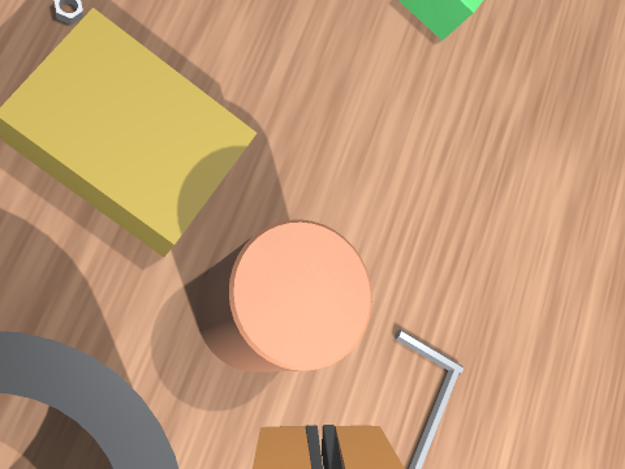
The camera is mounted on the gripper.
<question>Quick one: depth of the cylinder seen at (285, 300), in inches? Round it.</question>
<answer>8 in</answer>
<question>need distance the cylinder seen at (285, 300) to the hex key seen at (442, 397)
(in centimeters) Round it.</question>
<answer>10 cm</answer>
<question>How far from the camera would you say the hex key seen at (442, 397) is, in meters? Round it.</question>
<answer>0.27 m</answer>
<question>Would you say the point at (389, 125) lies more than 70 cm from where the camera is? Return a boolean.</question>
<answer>False</answer>
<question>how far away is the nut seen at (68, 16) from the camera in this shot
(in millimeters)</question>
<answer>245 mm</answer>
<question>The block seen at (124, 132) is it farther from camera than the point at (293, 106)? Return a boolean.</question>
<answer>False</answer>
